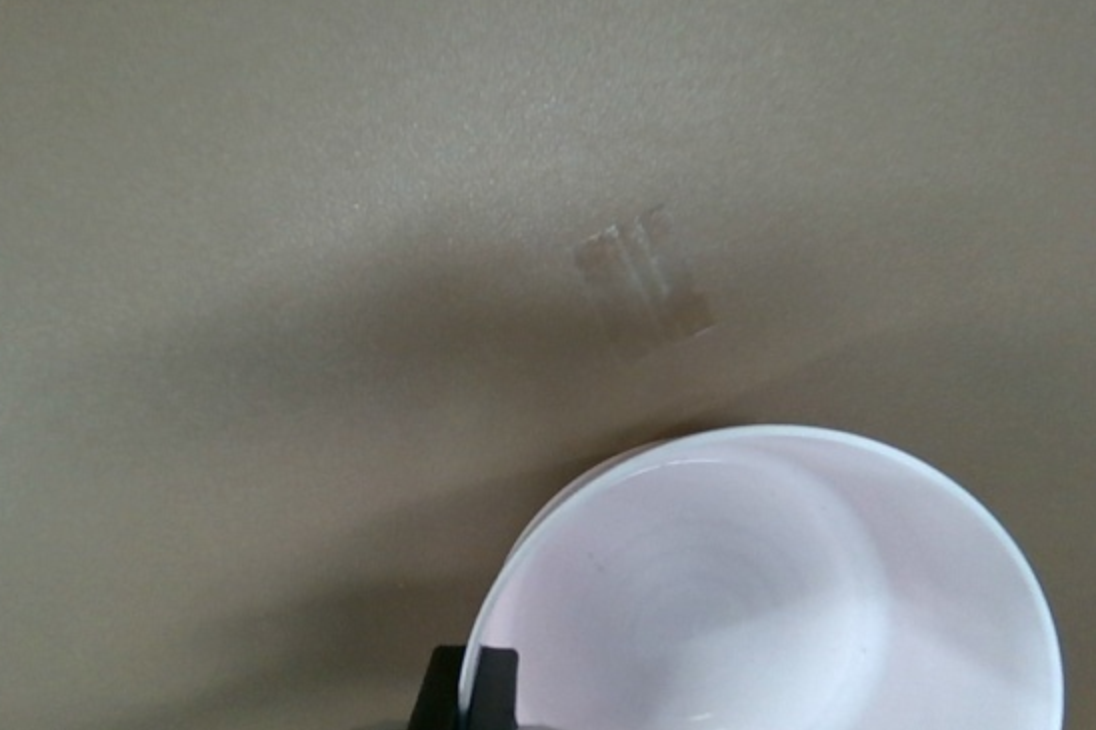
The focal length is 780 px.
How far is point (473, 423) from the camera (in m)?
0.173
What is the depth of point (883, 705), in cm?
18.3
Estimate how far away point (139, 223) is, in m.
0.164
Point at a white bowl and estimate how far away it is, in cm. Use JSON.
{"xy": [783, 611], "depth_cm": 18.9}
